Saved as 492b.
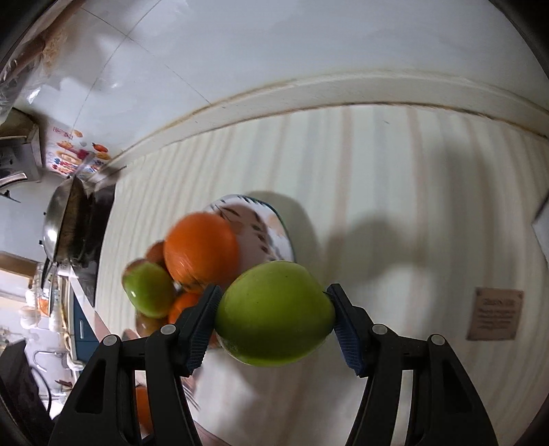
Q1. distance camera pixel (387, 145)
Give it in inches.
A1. 7.4 inches.

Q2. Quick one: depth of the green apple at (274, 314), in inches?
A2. 3.2 inches.

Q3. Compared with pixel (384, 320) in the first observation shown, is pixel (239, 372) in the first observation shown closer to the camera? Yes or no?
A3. No.

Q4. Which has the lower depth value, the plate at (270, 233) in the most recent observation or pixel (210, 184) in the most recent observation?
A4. The plate at (270, 233) in the most recent observation.

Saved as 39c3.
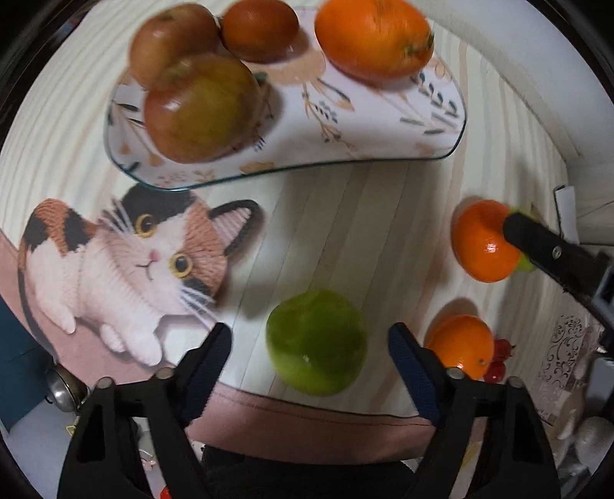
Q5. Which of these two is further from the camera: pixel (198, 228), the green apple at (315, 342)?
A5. Pixel (198, 228).

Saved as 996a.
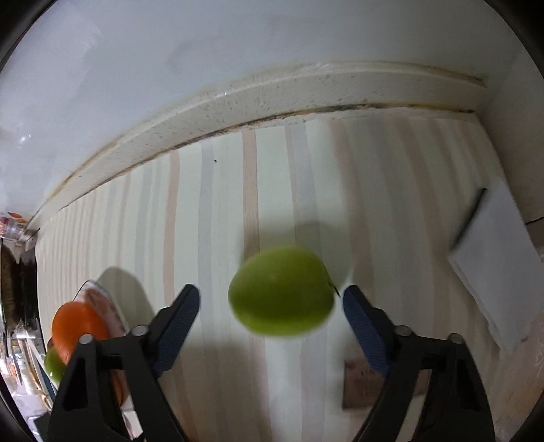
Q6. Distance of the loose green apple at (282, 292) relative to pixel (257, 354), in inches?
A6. 3.1 inches.

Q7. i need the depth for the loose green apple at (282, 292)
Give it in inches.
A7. 3.9 inches.

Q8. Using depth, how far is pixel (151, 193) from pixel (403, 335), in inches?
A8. 9.4 inches.

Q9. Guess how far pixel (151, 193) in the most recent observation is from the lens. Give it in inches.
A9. 7.8 inches.

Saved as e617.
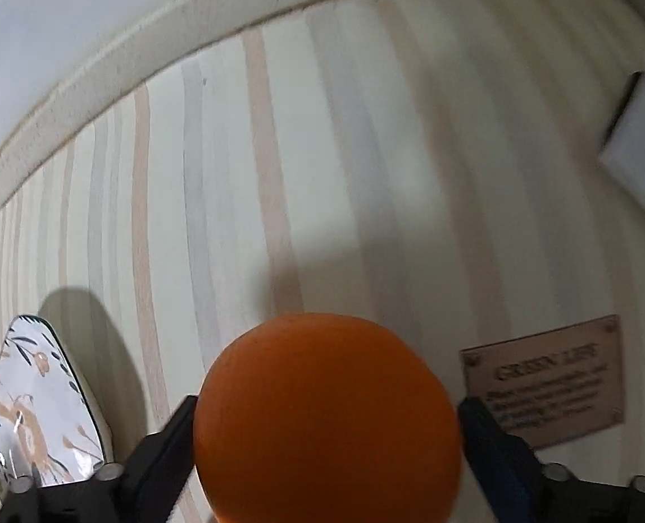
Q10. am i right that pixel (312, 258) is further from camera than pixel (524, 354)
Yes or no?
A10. Yes.

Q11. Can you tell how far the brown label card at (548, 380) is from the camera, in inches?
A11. 4.7 inches.

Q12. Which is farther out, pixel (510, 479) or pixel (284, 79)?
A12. Pixel (284, 79).

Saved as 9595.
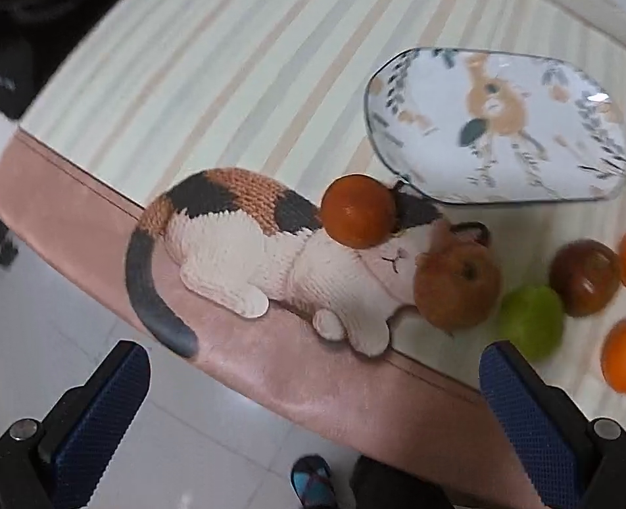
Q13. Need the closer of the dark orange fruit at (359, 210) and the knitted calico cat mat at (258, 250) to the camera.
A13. The dark orange fruit.

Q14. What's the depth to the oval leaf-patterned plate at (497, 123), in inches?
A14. 13.1 inches.

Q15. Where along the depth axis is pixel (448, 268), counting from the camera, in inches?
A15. 10.2 inches.

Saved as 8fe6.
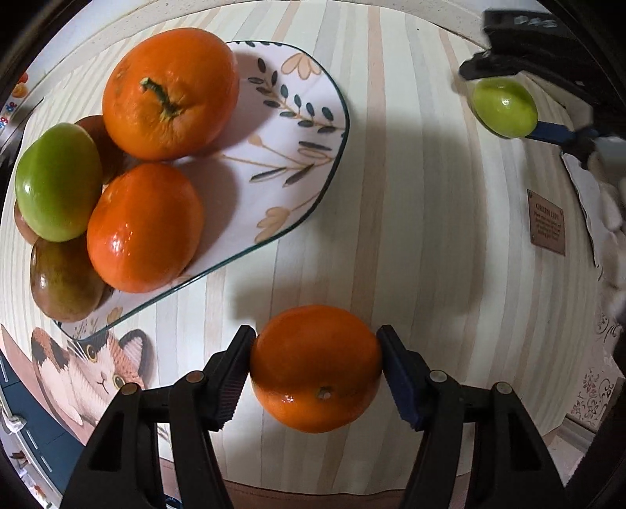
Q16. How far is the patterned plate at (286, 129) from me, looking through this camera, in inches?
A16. 5.2 inches.

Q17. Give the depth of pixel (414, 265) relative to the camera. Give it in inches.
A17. 5.4 inches.

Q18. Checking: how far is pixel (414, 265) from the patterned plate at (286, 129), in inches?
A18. 4.5 inches.

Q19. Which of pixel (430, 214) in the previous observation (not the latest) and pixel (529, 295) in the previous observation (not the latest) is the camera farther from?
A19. Pixel (430, 214) in the previous observation (not the latest).

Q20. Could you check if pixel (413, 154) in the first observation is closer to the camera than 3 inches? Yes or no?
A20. No.

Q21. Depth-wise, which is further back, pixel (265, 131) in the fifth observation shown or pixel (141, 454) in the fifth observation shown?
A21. Pixel (141, 454) in the fifth observation shown.

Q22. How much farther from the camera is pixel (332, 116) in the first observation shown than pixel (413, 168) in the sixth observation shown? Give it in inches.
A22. 3.5 inches.

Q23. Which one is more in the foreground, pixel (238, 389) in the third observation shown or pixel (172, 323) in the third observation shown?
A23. Pixel (172, 323) in the third observation shown.

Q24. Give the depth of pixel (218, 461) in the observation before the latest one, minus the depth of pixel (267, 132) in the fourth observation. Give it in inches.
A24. 32.5 inches.

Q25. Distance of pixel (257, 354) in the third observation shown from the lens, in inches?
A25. 5.5 inches.

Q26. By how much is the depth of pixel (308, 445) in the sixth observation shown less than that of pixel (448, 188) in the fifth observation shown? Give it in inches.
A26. 7.0 inches.

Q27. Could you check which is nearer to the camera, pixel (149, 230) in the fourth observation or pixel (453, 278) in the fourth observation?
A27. Pixel (453, 278) in the fourth observation.

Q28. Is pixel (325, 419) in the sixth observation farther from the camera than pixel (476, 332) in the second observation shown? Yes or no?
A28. No.

